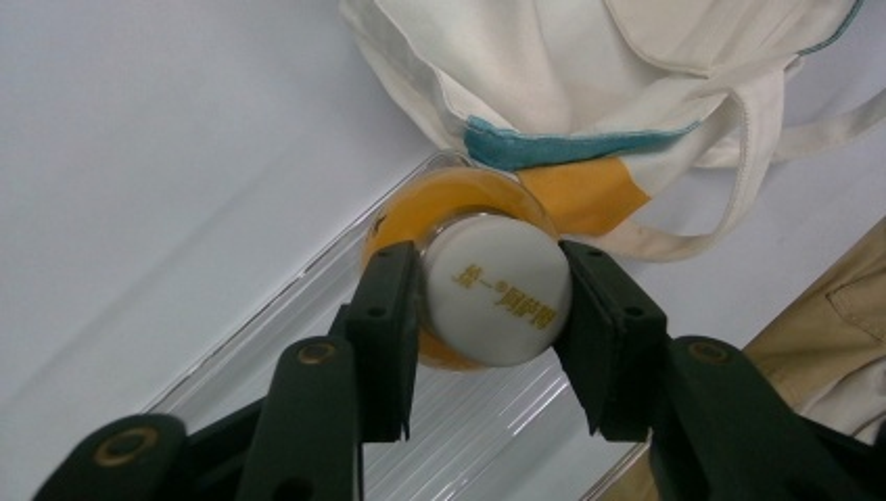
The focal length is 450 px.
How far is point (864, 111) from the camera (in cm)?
22.2
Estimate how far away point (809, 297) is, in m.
0.39
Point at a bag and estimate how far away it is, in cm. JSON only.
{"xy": [592, 97], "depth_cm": 26.0}
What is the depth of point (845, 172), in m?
0.28
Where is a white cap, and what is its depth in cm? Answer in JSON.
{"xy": [496, 266], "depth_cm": 9.1}
